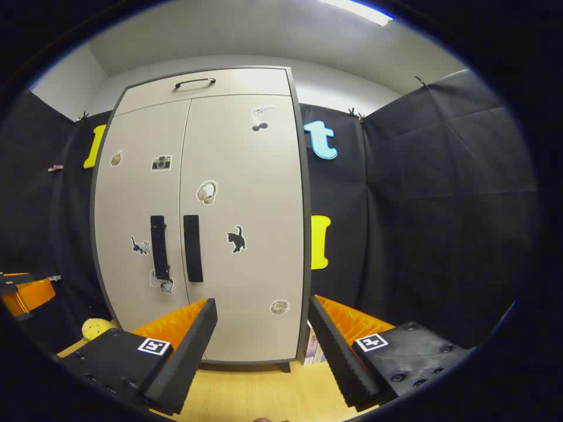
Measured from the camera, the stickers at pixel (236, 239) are 349 mm away.
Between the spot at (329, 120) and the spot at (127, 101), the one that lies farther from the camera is the spot at (329, 120).
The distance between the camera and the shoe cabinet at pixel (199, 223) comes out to 339 mm.
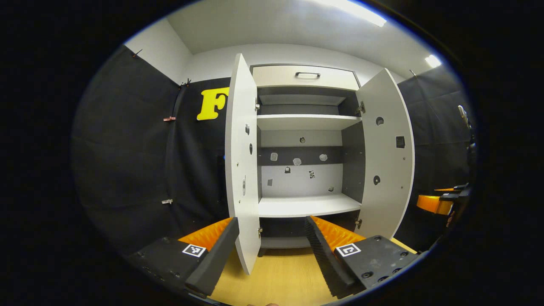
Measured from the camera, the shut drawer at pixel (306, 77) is 510 mm away.
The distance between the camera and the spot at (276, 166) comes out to 798 mm.
